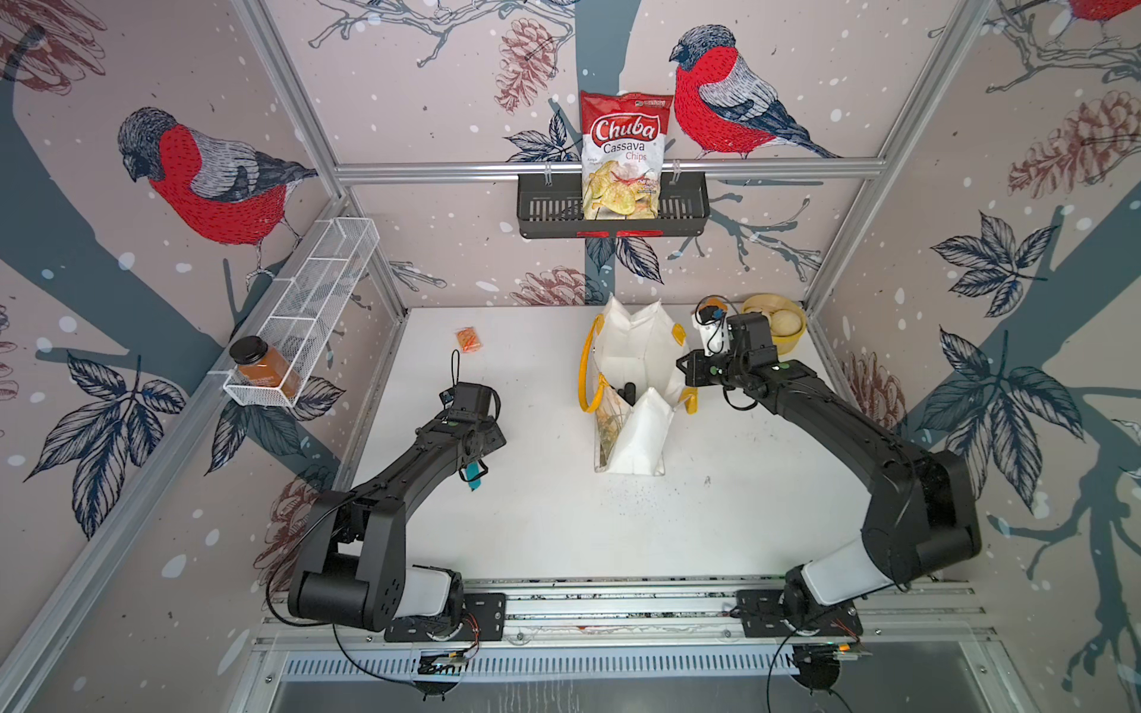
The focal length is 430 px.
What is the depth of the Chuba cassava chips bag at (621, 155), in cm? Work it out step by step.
Real size ≈ 16.5 cm
Edge pixels: (580, 155), (662, 155)
Size in pixels = 662 − 580 = 82 px
Depth = focal length × real size / size in pixels = 430 × 16.5 / 82 = 86.5 cm
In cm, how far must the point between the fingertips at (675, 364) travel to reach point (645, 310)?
13.0
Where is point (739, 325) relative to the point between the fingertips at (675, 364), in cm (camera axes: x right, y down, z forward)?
6.1, -7.1, -19.3
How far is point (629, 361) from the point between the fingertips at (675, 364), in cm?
22.2
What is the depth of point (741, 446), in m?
0.957
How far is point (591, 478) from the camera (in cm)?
90.8
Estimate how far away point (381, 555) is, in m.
0.429
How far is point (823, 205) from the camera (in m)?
1.061
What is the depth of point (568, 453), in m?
0.949
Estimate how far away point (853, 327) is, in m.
1.103
